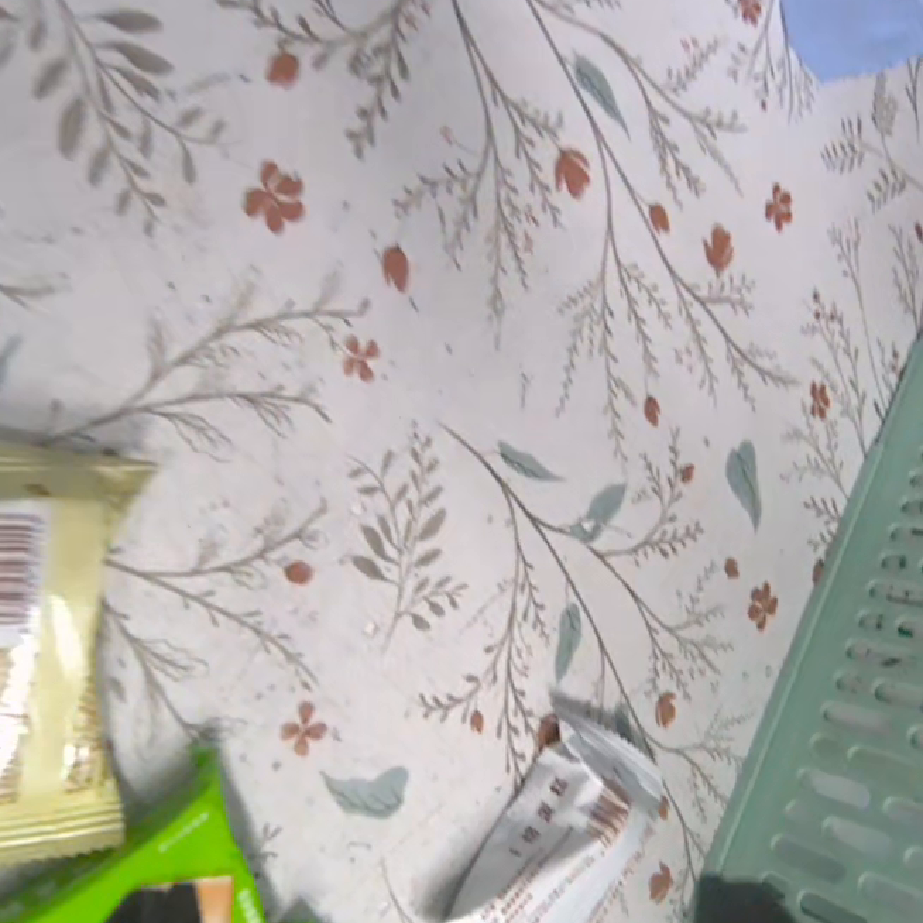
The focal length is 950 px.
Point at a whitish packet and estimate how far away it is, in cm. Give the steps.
Location: (562, 846)
Edge pixels: (479, 853), (597, 909)
Size in the image = √((597 − 479)² + (909 − 853)²) = 131 px
True size ≈ 3.9 cm
Distance = focal length × true size ÷ size in the image = 950 × 3.9 ÷ 131 = 28.3 cm
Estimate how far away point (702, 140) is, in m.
0.340
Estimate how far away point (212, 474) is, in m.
0.234
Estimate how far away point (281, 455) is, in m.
0.245
